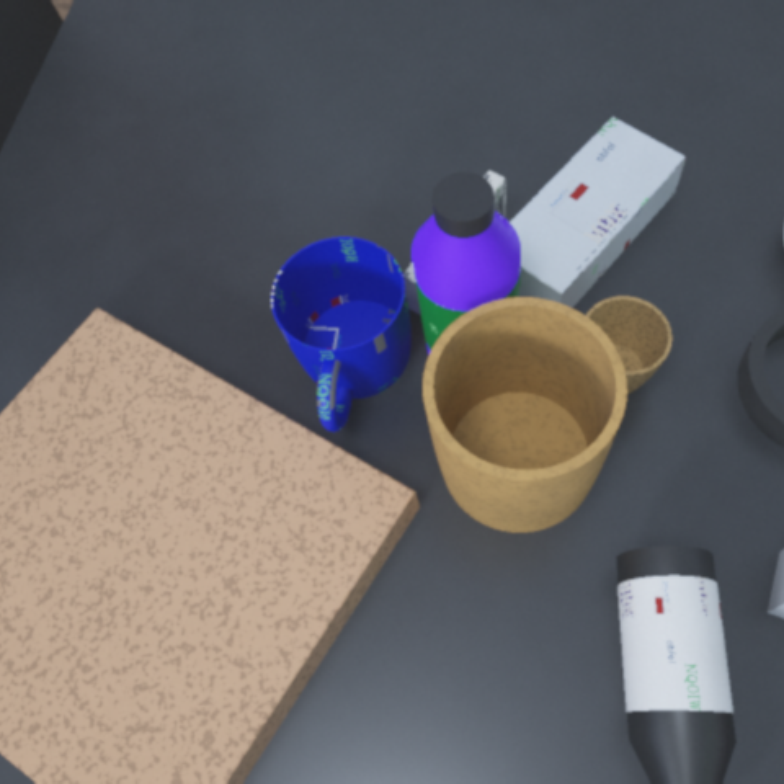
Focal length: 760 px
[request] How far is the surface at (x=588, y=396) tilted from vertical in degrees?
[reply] 2
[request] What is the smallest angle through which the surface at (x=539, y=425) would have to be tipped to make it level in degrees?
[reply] 0
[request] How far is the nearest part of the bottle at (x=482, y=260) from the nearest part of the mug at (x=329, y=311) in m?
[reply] 0.007
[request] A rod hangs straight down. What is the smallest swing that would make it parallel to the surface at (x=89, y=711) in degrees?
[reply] 90
